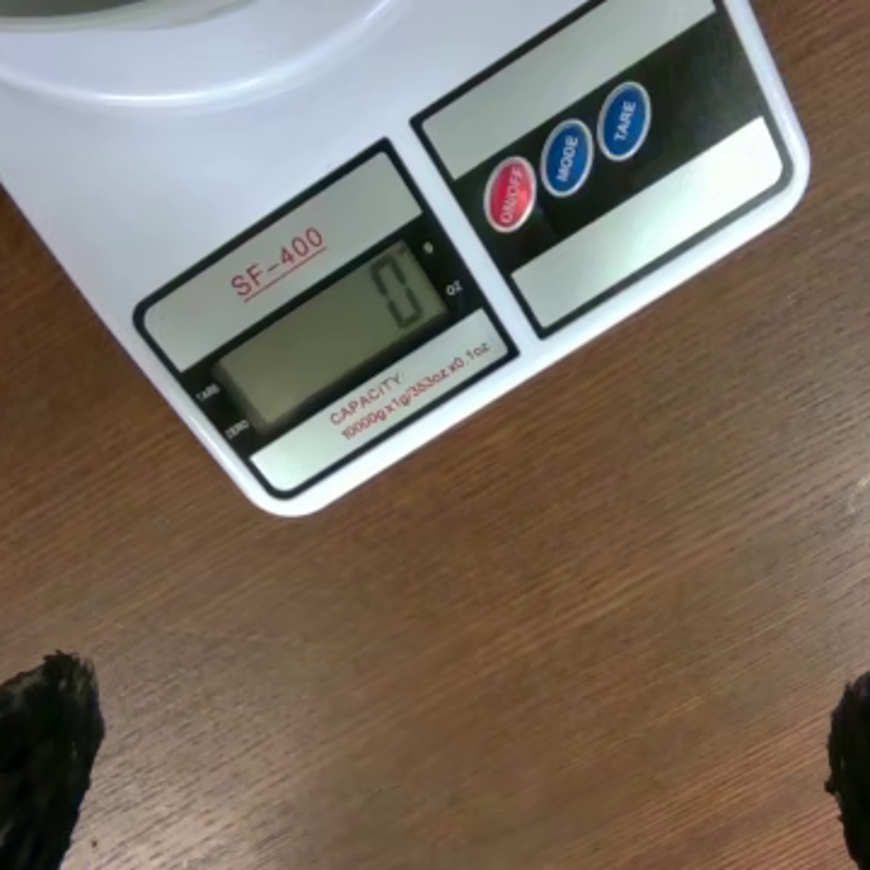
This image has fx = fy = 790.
Along the tool's pointing axis, how far past the tip is the red button at (513, 180)?
4.2 inches more.

Is the scale at (358, 194) leftward or rightward of the gripper?
Left, that's it.

Can you tell how far the scale at (358, 194) is from the camera?
The depth is 6.6 inches.

The red button at (513, 180) — how much sideways and how much up or down to line up?
Slide 0.3 inches right and 1.9 inches up.

